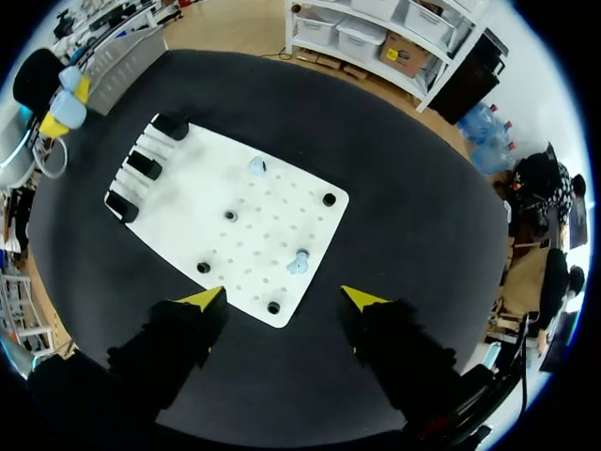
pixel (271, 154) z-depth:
22.1 cm
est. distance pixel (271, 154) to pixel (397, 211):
16.3 cm
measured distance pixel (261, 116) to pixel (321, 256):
18.7 cm
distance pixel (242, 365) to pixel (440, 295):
26.2 cm
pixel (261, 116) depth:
23.1 cm
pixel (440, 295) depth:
19.2 cm
